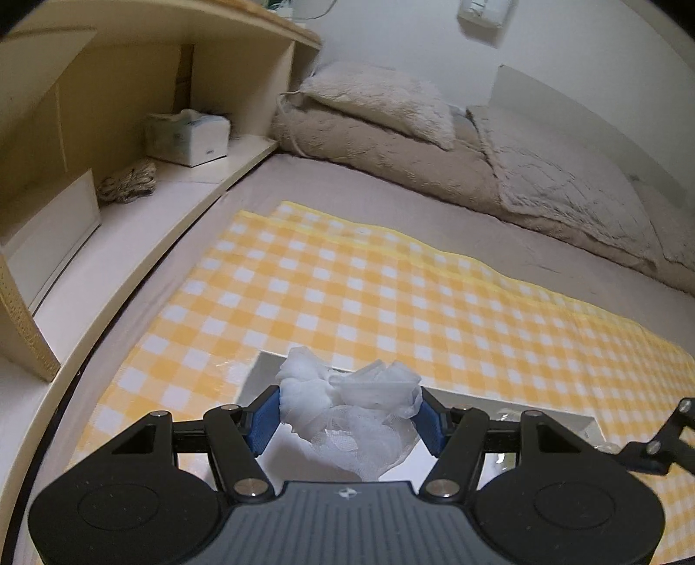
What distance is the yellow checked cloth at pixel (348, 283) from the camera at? Approx. 14.2 inches.
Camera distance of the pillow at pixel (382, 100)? Approx. 23.2 inches.
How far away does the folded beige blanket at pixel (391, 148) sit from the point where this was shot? Approx. 24.8 inches.
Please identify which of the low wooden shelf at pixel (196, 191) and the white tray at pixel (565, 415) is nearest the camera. The white tray.
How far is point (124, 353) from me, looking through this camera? Approx. 8.5 inches.
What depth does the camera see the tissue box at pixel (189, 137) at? Approx. 16.6 inches.
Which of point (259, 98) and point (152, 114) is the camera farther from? Point (259, 98).
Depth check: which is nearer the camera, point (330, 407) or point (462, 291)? Point (330, 407).
